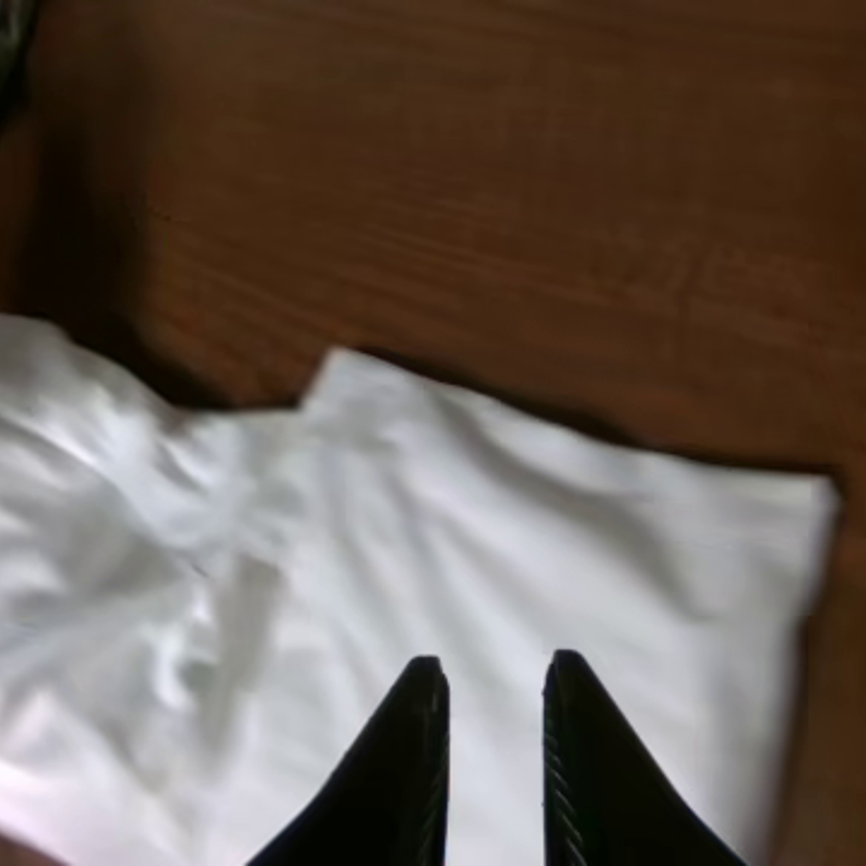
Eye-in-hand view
If we only count the gripper's forward direction, how far is the white cloth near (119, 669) from the fingertips?
approximately 19.4 cm

Is the white cloth found on the right side of the jaws from the camera's view?
no

